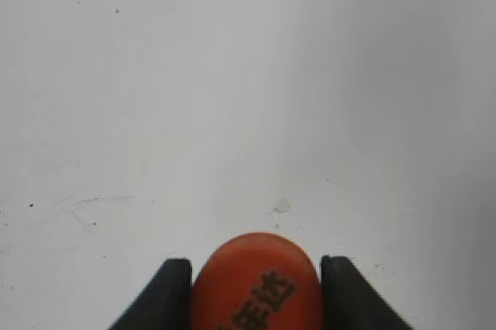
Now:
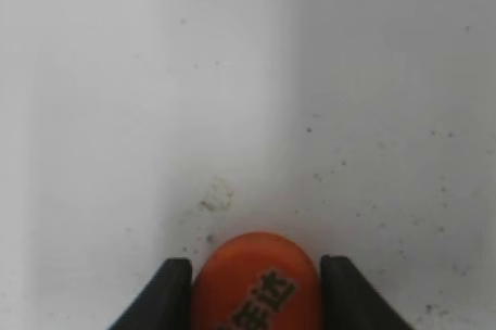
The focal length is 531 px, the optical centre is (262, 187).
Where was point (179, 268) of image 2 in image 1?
on the gripper
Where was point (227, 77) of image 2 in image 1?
[298, 156]
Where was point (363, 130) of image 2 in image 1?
[358, 185]
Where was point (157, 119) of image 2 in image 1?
[263, 172]
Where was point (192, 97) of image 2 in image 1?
[281, 163]
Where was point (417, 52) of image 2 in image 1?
[385, 153]
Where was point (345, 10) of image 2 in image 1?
[354, 131]
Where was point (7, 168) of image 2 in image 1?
[187, 189]
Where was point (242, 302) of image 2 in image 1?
moved
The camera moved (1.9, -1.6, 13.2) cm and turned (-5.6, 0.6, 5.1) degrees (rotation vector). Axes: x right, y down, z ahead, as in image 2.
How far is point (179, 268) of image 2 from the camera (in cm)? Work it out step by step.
Match in image 1: it moves with the camera, so can't triangulate
Estimated depth ≈ 10.9 cm
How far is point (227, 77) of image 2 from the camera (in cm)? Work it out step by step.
Match in image 1: (298, 156)
Lens distortion: small
Corrected for the turn = (298, 156) rotated by (5.6, -0.6, -5.1) degrees = (288, 101)
Disparity in x = 288 − 227 = 61 px
Pixels from centre = 288 − 262 = 26 px
Depth = (focal length × move right − pixels from centre × move ahead) ÷ disparity = (531 × 1.9 − 26 × 13.2) ÷ 61 = (1008.9 − 343.2) ÷ 61 = 665.7 ÷ 61 = 10.9 cm
